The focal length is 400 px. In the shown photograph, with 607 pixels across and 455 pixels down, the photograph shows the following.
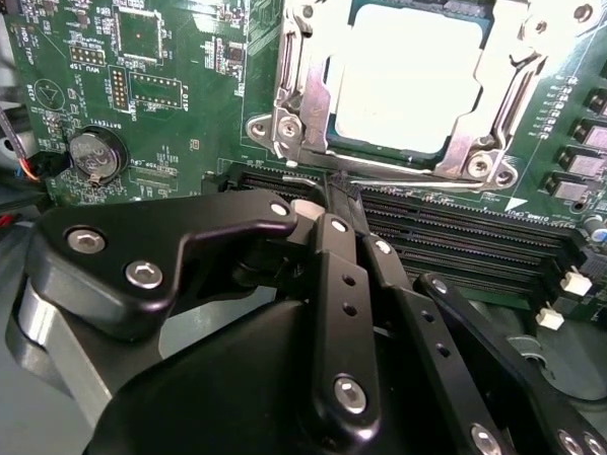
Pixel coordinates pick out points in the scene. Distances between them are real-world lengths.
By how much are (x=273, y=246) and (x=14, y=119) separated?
0.151 meters

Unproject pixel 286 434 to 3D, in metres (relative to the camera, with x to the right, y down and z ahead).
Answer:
(-0.003, 0.031, 0.061)

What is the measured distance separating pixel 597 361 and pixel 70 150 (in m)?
0.238

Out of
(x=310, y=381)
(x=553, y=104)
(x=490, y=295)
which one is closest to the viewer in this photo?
(x=310, y=381)

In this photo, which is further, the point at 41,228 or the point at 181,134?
the point at 181,134

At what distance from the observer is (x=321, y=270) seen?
0.093 metres

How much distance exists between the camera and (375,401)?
0.064m

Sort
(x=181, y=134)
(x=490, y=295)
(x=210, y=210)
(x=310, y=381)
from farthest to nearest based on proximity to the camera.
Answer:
(x=490, y=295)
(x=181, y=134)
(x=210, y=210)
(x=310, y=381)

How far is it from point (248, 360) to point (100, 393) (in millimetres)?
23

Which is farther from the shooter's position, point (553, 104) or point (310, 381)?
point (553, 104)

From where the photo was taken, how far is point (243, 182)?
0.160 metres

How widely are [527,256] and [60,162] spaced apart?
0.199m

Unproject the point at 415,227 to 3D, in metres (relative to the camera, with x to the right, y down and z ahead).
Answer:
(0.046, 0.000, 0.166)

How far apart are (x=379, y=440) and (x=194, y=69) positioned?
0.131 meters

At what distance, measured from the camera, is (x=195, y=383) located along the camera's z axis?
0.062 meters

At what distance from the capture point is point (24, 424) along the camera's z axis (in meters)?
0.118

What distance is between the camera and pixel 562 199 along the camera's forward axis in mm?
152

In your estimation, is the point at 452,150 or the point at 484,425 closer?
the point at 484,425

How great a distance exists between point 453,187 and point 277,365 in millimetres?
111

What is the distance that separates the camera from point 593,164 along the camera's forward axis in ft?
0.445

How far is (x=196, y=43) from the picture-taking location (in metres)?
0.138

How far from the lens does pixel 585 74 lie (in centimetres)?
12.7

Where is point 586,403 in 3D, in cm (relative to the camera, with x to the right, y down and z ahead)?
(10.6, 6.6, 14.9)
